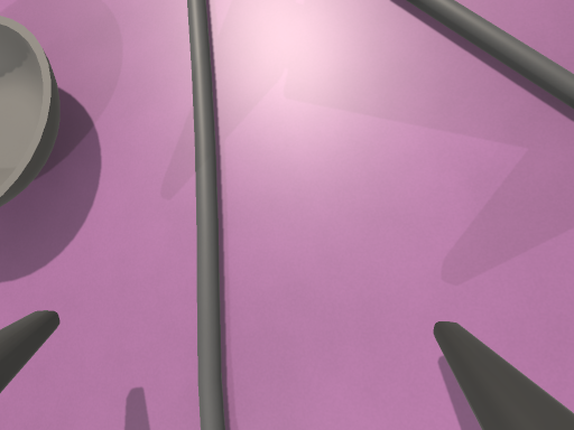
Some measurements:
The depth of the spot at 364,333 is 10.3 centimeters.
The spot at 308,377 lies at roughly 10.4 centimeters from the camera.
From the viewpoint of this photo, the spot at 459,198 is 10.5 centimeters away.
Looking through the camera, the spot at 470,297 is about 9.9 centimeters away.
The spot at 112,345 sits 11.8 centimeters from the camera.
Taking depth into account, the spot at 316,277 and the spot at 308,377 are 2.9 centimeters apart.
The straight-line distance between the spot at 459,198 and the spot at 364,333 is 4.8 centimeters.
